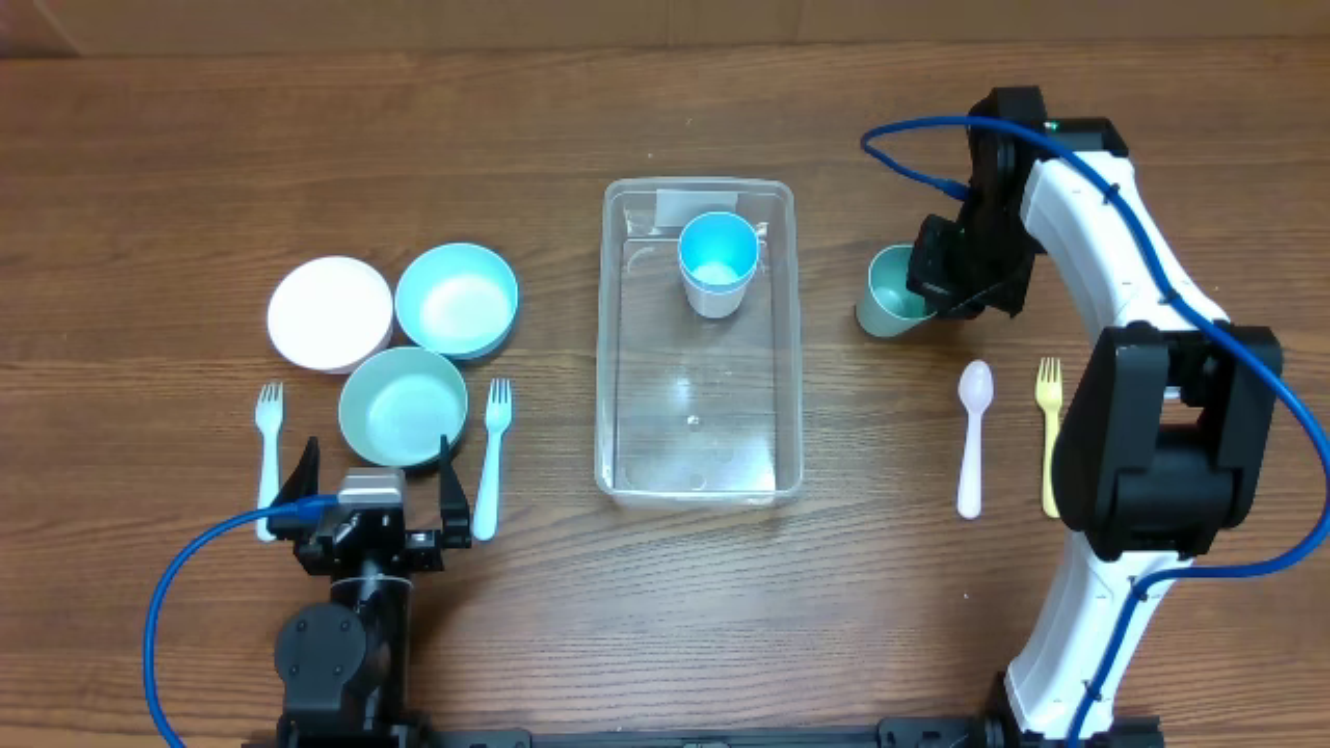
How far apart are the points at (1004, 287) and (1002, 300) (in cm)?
1.3
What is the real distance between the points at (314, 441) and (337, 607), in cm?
18.3
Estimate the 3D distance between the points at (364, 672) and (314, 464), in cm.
20.6
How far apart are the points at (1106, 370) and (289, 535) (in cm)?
56.6
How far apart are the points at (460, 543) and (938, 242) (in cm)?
48.1
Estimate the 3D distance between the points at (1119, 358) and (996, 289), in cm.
33.5
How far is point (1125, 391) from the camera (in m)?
0.505
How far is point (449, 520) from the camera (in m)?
0.720
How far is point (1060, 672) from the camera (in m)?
0.630
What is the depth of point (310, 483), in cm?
74.1
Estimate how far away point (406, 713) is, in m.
0.701
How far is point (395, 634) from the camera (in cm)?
67.2
